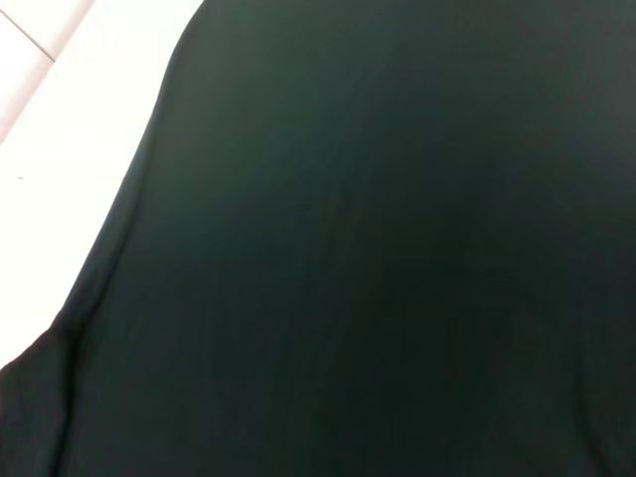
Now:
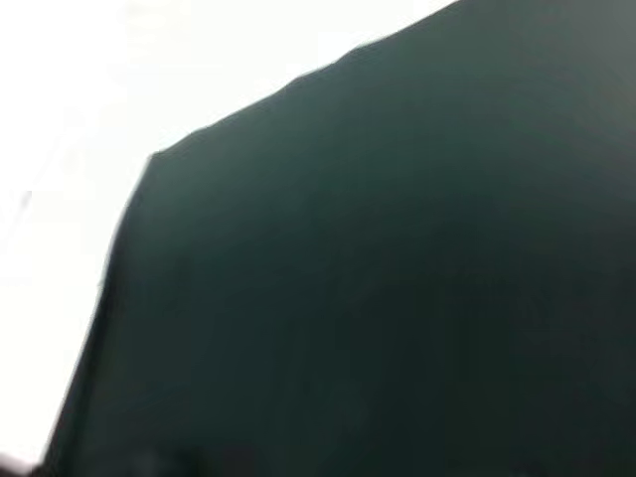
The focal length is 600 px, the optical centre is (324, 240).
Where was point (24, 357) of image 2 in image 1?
[45, 232]
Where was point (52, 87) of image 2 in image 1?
out of view
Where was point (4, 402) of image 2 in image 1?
[20, 275]
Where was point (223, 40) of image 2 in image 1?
out of view
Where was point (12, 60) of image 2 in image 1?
out of view
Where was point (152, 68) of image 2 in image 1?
out of view
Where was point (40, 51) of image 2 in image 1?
out of view
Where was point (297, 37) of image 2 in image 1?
out of view
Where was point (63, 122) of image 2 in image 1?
out of view
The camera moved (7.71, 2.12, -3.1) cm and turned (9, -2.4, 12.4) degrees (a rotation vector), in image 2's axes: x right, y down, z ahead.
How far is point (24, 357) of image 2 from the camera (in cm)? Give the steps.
Same point in image 1: (45, 232)
Lens distortion: small
With the camera's turn undone = (45, 232) rotated by (-9, 2.4, -12.4) degrees = (85, 383)
Disparity in x = 85 - 24 = 61 px
Pixels from centre = 85 - 324 = -239 px
Depth = (focal length * move right - pixels from centre * move ahead) / disparity = (600 * 7.71 - (-239) * (-3.1)) / 61 = (4626 - 740.9) / 61 = 3885.1 / 61 = 63.7 cm
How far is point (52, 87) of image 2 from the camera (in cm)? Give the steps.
Same point in image 1: out of view, so can't triangulate
Depth by eye: about 98.6 cm
